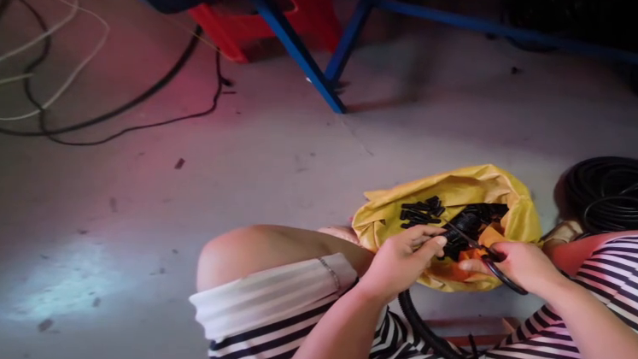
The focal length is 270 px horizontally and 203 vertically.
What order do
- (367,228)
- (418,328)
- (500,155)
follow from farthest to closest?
1. (500,155)
2. (367,228)
3. (418,328)

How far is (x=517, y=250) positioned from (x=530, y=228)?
0.35 metres

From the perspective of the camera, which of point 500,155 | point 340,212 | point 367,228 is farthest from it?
point 340,212

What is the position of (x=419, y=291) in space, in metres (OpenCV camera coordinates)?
(0.247, 0.430, 0.738)

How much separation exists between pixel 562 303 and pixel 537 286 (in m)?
0.04

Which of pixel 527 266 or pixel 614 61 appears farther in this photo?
pixel 614 61

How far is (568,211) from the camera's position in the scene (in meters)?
0.59

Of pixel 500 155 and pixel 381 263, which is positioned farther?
pixel 500 155

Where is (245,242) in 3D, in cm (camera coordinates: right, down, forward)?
(-7.7, 9.5, 37.6)

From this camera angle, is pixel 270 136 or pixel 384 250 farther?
pixel 270 136

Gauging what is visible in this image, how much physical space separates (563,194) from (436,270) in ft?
1.69

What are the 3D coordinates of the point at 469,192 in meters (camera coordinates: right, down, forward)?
(0.349, 0.025, 0.648)

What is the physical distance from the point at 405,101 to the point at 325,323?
917mm

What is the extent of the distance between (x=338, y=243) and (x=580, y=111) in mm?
957

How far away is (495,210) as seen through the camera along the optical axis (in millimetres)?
668

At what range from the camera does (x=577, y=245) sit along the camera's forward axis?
35.6cm

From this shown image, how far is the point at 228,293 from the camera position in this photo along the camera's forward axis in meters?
0.33

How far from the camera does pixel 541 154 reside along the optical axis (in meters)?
0.72

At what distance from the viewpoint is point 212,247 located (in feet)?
1.26

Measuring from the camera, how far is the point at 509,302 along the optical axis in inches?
23.14

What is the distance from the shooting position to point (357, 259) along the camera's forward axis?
438 mm

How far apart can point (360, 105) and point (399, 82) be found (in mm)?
165

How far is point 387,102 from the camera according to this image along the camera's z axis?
99.1cm
